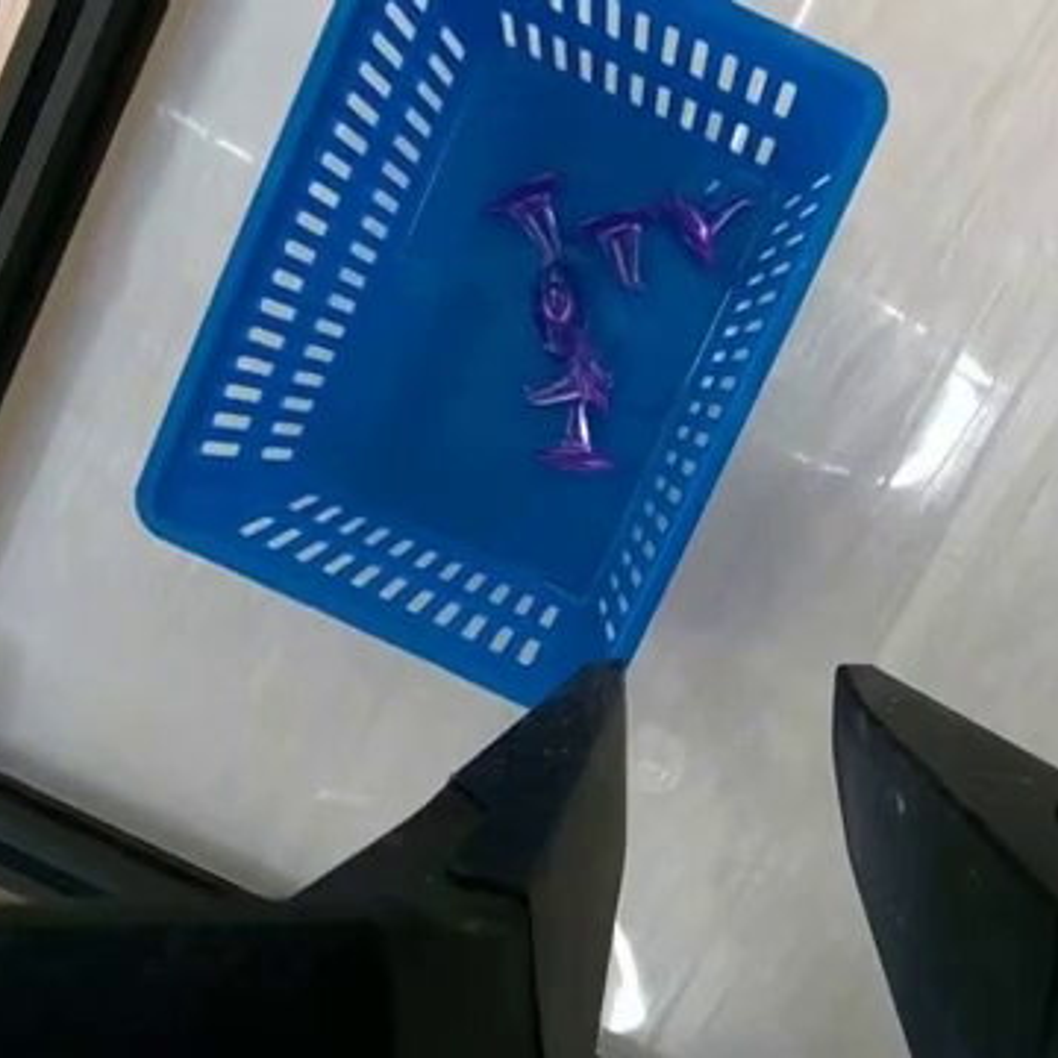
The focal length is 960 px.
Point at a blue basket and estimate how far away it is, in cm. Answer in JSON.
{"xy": [348, 474], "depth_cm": 25.4}
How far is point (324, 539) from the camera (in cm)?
23.0
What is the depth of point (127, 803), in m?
0.275
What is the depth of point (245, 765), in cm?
27.2
